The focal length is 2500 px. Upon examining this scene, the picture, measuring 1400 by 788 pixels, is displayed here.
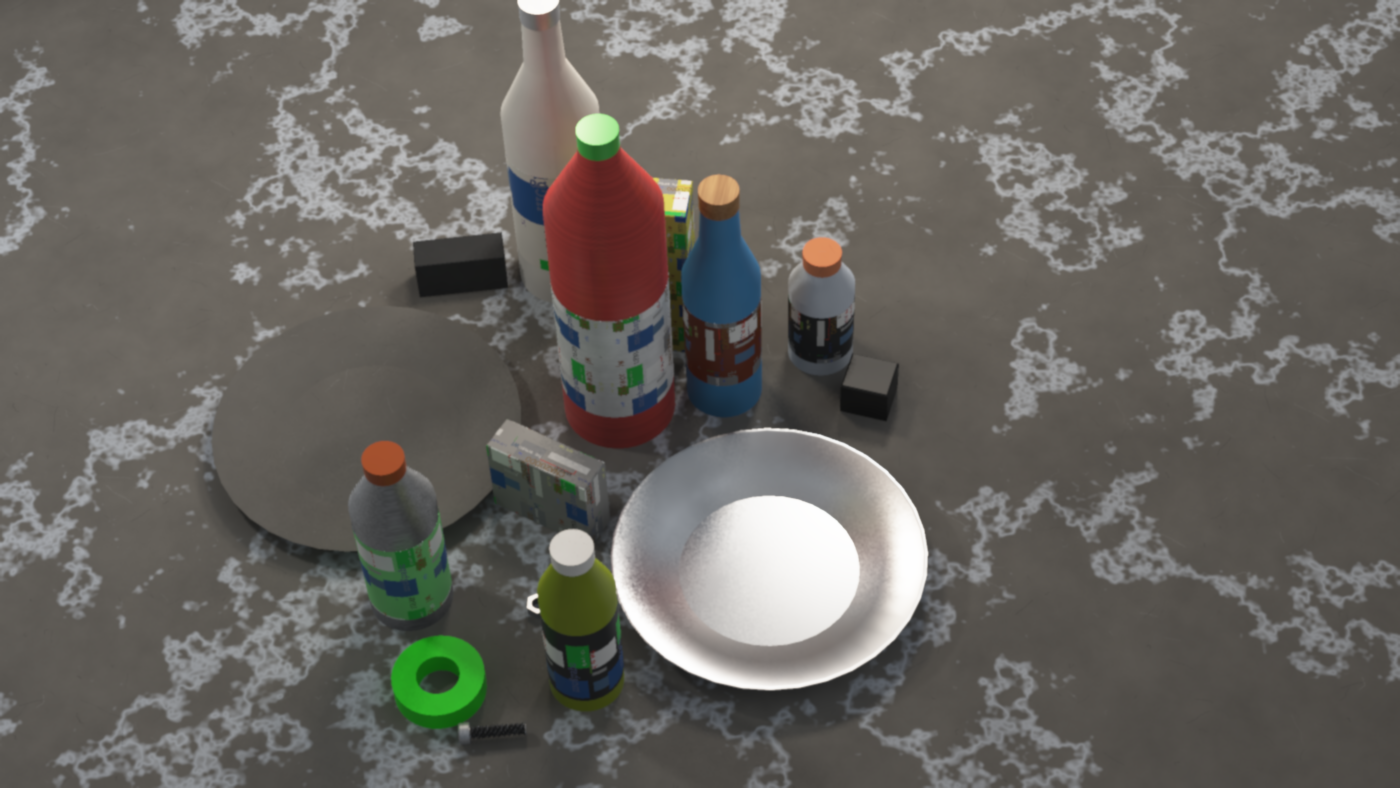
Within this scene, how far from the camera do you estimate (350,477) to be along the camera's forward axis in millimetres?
1946

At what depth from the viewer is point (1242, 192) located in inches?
83.15

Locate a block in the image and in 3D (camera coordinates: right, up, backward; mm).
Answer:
[869, 387], at (132, 5, -1950)

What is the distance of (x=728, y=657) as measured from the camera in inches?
71.92

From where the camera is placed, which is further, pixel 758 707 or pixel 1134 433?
pixel 1134 433

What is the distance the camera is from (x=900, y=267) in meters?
2.070

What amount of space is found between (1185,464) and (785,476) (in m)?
0.310

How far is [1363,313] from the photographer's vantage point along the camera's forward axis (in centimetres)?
202.7

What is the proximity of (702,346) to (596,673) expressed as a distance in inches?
11.12

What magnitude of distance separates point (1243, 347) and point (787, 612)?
1.467 ft

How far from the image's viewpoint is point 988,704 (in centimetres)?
180.9

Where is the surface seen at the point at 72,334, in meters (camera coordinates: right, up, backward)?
(-0.513, 0.049, -2.048)

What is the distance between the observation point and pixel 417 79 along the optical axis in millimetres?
2221

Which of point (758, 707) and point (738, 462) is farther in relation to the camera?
point (738, 462)

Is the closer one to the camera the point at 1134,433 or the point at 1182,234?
the point at 1134,433

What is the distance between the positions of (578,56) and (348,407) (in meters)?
0.432

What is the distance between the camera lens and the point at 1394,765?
1.770 meters

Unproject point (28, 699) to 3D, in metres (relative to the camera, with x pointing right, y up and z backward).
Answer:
(-0.492, -0.224, -1.833)
